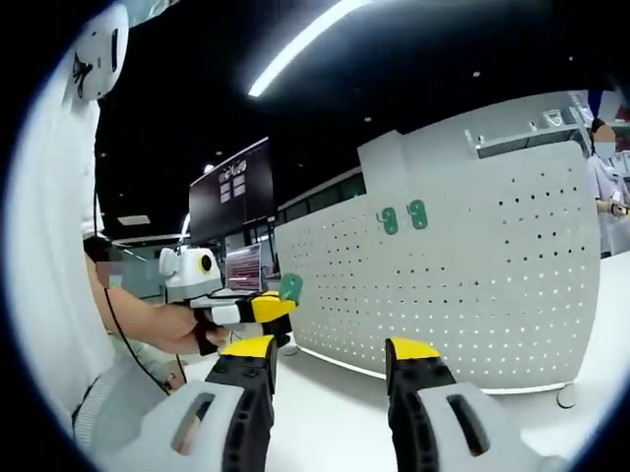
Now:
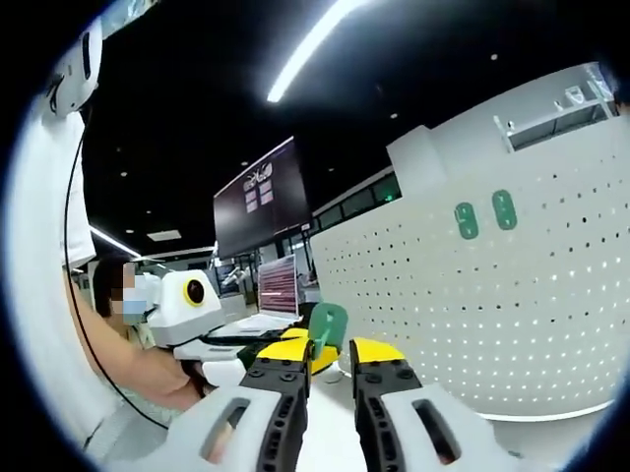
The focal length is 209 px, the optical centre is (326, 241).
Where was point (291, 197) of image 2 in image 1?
[261, 192]
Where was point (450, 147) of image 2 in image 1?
[419, 153]
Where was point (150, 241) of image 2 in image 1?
[120, 225]
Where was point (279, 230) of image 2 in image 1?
[247, 221]
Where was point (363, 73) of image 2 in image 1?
[344, 76]
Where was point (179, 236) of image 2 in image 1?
[148, 221]
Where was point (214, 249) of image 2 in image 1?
[180, 236]
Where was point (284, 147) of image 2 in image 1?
[259, 146]
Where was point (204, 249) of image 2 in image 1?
[171, 236]
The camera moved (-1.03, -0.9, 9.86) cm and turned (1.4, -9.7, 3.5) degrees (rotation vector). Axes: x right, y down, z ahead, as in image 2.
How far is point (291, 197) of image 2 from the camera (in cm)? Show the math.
Match in image 1: (261, 192)
Lens distortion: small
With the camera's turn undone = (261, 192) rotated by (-1.4, 9.7, -3.5) degrees = (296, 202)
Shift in x = 296 − 291 = 5 px, too small to triangulate
Estimated depth ≈ 67.9 cm
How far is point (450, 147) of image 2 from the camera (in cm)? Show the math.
Match in image 1: (419, 153)
Lens distortion: too large to triangulate
Estimated depth ≈ 223.3 cm
